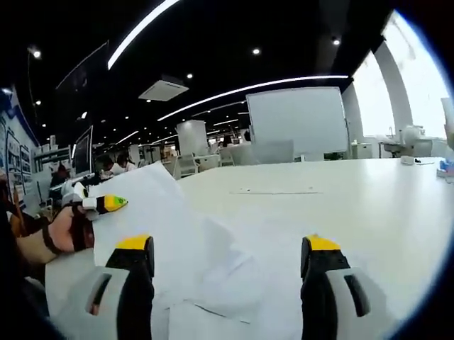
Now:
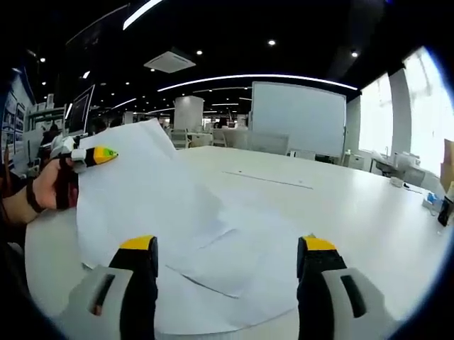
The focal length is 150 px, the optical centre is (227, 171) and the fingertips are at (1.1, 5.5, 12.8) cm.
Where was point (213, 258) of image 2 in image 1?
[224, 287]
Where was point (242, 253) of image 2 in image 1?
[253, 278]
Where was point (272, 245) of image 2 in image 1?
[283, 264]
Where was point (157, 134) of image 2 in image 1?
[161, 175]
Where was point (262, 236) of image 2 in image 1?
[272, 257]
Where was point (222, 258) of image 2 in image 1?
[233, 286]
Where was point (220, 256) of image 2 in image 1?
[231, 284]
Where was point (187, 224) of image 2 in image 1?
[197, 257]
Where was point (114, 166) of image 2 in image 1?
[125, 211]
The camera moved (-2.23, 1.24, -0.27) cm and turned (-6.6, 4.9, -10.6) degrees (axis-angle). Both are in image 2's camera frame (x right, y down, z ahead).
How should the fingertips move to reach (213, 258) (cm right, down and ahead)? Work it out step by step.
In image 1: (224, 287)
Lens distortion: too large to triangulate
Estimated depth ≈ 14.6 cm
Right of the camera ≈ -1.5 cm
Down from the camera ≈ 9.7 cm
From the fingertips = (right, down, depth) − fingertips = (-1.5, 9.7, 14.6) − (1.1, 5.5, 12.8) = (-2.6, 4.2, 1.8) cm
Would the fingertips close on that exact spot? no
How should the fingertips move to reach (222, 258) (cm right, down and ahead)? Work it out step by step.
In image 1: (233, 286)
Lens distortion: too large to triangulate
Estimated depth ≈ 14.7 cm
Right of the camera ≈ -0.6 cm
Down from the camera ≈ 9.7 cm
From the fingertips = (right, down, depth) − fingertips = (-0.6, 9.7, 14.7) − (1.1, 5.5, 12.8) = (-1.7, 4.2, 1.9) cm
Would the fingertips close on that exact spot? no
